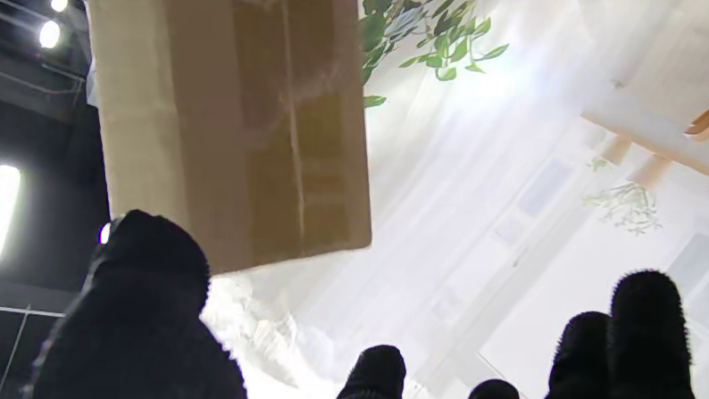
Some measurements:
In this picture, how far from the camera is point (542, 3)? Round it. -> 71 cm
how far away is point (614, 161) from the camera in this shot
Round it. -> 64 cm
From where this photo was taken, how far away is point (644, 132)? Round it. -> 63 cm
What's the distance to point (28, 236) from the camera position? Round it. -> 350 cm
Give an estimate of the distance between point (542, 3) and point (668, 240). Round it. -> 39 cm
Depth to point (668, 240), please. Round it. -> 55 cm
